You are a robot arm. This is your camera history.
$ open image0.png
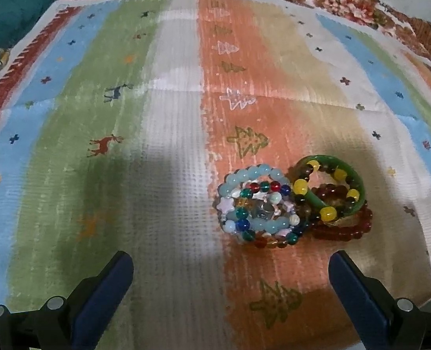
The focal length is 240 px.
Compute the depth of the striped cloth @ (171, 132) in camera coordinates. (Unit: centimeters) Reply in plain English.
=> The striped cloth @ (171, 132) lies at roughly 23.7 cm from the camera.
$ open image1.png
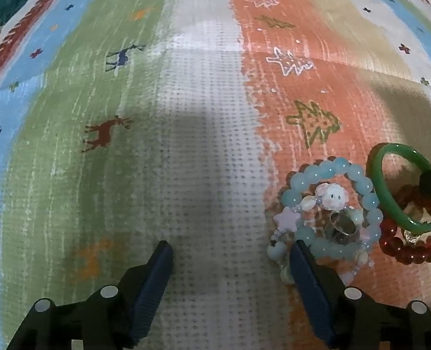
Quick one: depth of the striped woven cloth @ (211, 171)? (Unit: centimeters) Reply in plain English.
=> The range from the camera to the striped woven cloth @ (211, 171) is 14.0 cm.
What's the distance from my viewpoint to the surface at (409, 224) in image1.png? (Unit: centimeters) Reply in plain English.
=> The surface at (409, 224) in image1.png has a depth from the camera of 12.0 cm.
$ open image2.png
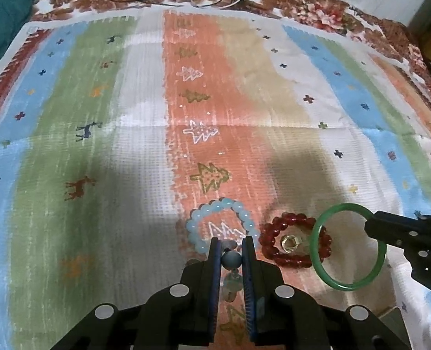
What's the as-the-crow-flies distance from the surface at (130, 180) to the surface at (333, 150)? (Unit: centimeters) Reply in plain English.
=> distance from the surface at (130, 180) to the surface at (333, 150) is roughly 27.5 cm
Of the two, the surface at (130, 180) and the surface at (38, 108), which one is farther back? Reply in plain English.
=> Of the surface at (130, 180) and the surface at (38, 108), the more remote from the camera is the surface at (38, 108).
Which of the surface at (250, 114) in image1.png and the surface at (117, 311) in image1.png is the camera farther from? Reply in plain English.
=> In terms of distance to the camera, between the surface at (250, 114) in image1.png and the surface at (117, 311) in image1.png the larger belongs to the surface at (250, 114) in image1.png.
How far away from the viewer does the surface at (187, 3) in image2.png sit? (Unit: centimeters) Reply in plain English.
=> Looking through the camera, the surface at (187, 3) in image2.png is about 55.4 cm away.
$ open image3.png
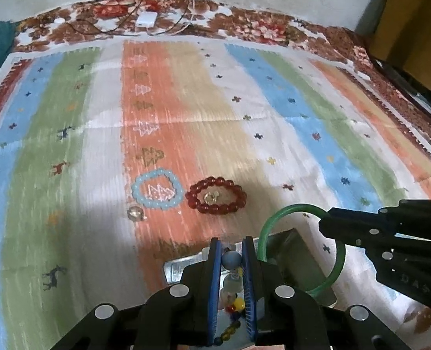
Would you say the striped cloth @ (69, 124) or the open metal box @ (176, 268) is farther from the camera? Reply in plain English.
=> For the striped cloth @ (69, 124) versus the open metal box @ (176, 268), the deeper object is the striped cloth.
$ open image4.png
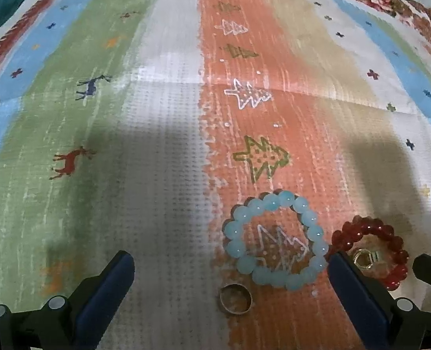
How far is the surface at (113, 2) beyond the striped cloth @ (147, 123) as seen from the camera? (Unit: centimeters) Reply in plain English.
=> From the camera, the surface at (113, 2) is more distant than the striped cloth @ (147, 123) by 10.7 cm.
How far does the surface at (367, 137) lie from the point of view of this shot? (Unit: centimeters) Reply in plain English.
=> From the viewpoint of this photo, the surface at (367, 137) is 20.6 cm away.
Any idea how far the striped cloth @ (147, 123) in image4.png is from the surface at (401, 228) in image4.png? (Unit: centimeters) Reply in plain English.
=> The surface at (401, 228) in image4.png lies at a distance from the striped cloth @ (147, 123) in image4.png of about 23.3 cm.
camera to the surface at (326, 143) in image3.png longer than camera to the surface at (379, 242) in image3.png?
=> Yes.
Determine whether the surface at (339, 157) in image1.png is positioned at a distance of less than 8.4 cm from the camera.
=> No.
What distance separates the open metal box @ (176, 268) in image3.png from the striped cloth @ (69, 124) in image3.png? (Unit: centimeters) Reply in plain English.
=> A string stretched from the open metal box @ (176, 268) in image3.png to the striped cloth @ (69, 124) in image3.png would measure 32.7 cm.
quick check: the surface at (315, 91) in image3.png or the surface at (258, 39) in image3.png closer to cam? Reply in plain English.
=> For the surface at (315, 91) in image3.png versus the surface at (258, 39) in image3.png, closer to the camera is the surface at (315, 91) in image3.png.
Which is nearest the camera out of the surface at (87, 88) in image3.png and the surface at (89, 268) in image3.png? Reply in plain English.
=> Of the surface at (87, 88) in image3.png and the surface at (89, 268) in image3.png, the camera is closer to the surface at (89, 268) in image3.png.
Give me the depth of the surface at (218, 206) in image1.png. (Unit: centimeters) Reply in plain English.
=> The camera depth at the surface at (218, 206) in image1.png is 13.2 cm.
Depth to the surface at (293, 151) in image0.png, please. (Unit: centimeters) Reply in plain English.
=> The surface at (293, 151) in image0.png appears at a camera distance of 24.3 cm.
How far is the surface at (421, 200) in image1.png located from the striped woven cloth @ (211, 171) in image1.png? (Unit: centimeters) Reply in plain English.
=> The actual distance between the surface at (421, 200) in image1.png and the striped woven cloth @ (211, 171) in image1.png is close to 16.3 cm.
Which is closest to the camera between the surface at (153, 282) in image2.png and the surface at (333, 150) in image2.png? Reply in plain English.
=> Comparing the surface at (153, 282) in image2.png with the surface at (333, 150) in image2.png, the nearer to the camera is the surface at (153, 282) in image2.png.
